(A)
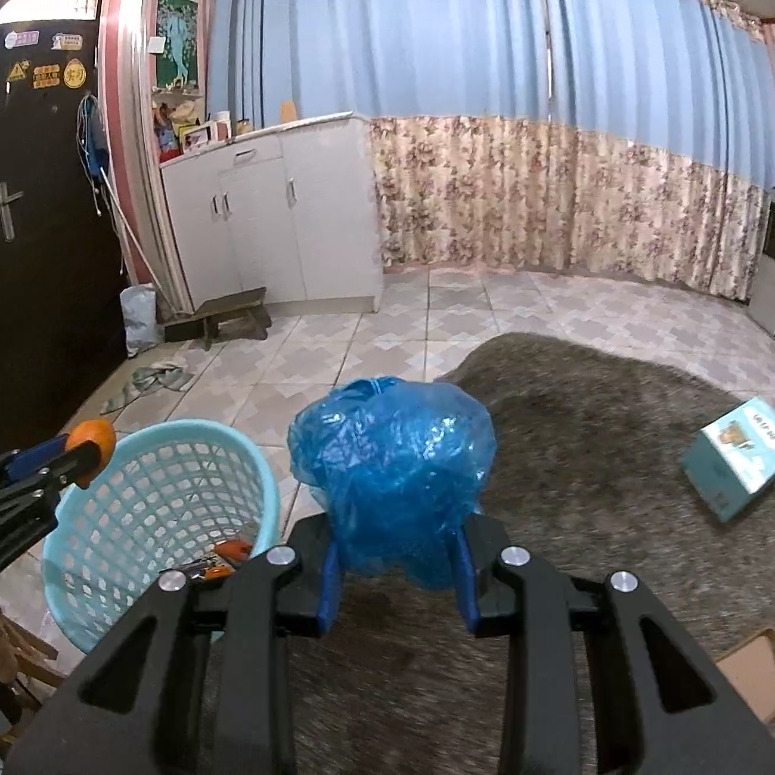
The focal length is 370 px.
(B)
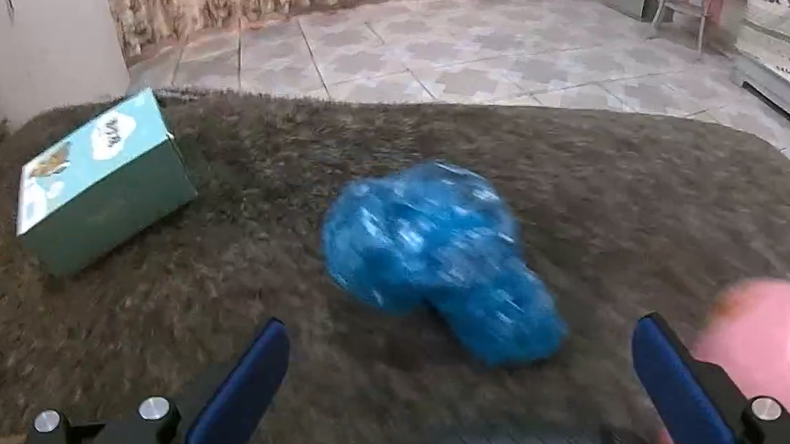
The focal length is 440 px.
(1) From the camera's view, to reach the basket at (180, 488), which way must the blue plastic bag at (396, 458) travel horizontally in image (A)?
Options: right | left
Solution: left
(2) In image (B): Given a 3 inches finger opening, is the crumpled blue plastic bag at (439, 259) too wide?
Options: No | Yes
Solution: No
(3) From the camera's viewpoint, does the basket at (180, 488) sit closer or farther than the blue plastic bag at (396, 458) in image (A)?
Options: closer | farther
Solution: farther
